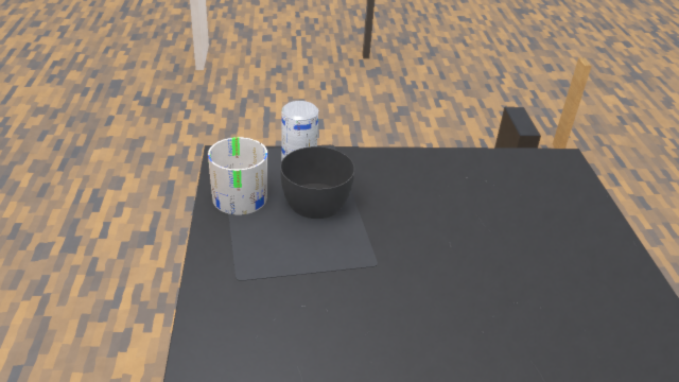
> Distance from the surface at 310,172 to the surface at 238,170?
17 centimetres
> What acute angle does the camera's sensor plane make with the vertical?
37°
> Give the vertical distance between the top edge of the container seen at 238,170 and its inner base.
9 centimetres
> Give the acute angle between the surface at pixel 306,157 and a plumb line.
4°
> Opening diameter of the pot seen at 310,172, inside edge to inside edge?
12 centimetres
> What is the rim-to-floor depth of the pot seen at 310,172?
7 centimetres
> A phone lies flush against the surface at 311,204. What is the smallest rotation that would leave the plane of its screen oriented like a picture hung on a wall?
10°
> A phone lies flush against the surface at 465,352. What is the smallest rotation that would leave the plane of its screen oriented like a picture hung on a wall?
90°
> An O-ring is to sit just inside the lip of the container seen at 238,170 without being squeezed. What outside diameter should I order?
9 centimetres
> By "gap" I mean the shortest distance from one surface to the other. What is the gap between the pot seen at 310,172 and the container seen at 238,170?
2 centimetres
